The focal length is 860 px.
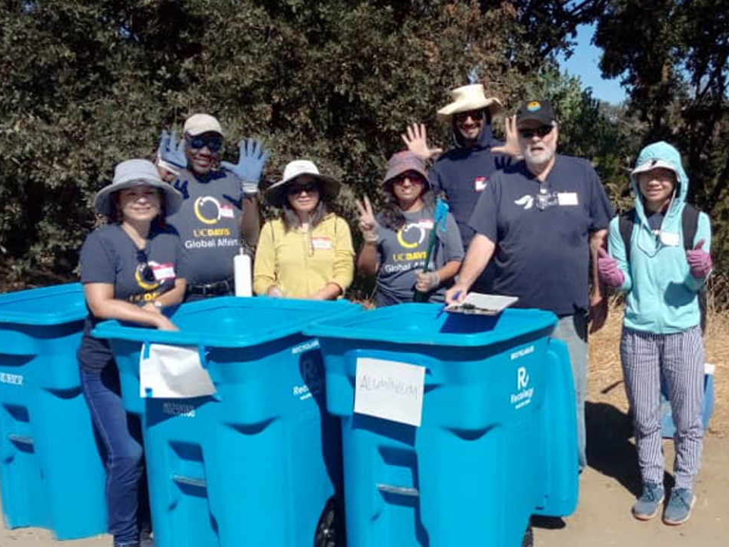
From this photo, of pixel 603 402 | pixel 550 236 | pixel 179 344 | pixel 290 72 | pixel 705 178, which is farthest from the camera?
pixel 705 178

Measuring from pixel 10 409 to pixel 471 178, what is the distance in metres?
2.61

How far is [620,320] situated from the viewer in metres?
7.49

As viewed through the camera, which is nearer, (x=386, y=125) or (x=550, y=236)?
(x=550, y=236)

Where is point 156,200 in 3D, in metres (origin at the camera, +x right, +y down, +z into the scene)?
(-0.92, -0.32, 3.80)

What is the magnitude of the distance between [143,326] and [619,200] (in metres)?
5.92

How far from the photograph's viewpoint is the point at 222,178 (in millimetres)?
4738

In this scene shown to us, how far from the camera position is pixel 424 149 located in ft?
15.9

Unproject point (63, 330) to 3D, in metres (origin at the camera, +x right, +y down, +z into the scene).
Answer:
(-1.37, 0.26, 3.89)

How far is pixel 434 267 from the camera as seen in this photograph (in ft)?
14.4

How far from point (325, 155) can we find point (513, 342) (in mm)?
4455

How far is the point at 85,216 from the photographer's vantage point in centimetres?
882

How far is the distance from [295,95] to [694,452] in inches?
176

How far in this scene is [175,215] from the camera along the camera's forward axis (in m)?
4.48

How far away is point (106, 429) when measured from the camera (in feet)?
12.3

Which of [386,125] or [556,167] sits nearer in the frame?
[556,167]

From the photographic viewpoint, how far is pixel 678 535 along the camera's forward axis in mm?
4001

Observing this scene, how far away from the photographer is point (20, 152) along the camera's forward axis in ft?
24.4

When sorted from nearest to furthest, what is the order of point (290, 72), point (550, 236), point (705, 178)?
1. point (550, 236)
2. point (290, 72)
3. point (705, 178)

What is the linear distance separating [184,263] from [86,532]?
139 cm

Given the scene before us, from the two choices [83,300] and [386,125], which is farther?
[386,125]

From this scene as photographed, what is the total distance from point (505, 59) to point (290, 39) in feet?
7.20

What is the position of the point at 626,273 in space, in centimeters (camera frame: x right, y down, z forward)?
(124, 0, 403)
